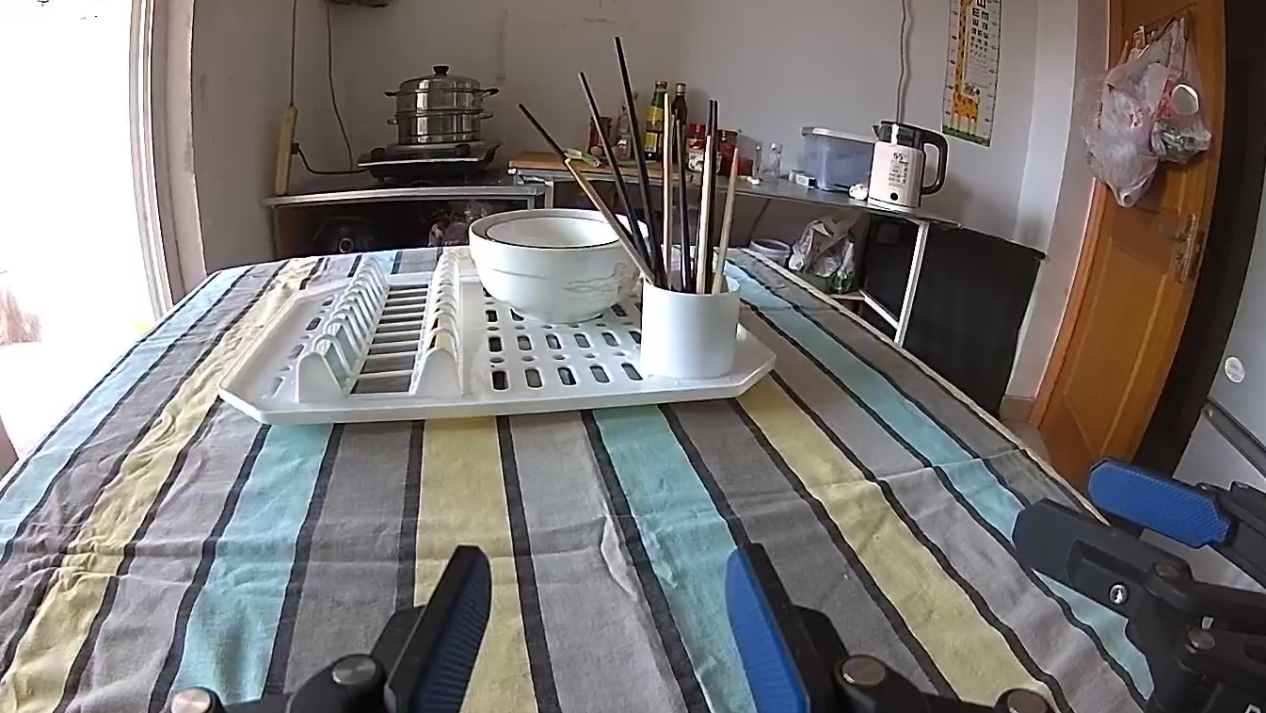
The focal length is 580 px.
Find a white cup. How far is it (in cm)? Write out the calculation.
Location: (690, 327)
Endpoints: (641, 328), (735, 338)
Apparent size = √((735 - 641)² + (338 - 328)²) = 95 px
Physical size ≈ 6.4 cm
Depth = focal length × physical size / apparent size = 580 × 6.4 / 95 = 39.1 cm
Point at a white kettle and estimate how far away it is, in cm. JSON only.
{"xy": [902, 167], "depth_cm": 125.7}
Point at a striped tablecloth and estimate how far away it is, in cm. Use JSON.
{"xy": [520, 515], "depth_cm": 27.3}
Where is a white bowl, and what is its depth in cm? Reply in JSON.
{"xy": [549, 270], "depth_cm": 42.3}
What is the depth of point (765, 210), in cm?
173.6
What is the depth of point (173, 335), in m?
0.45
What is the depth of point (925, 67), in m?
1.48
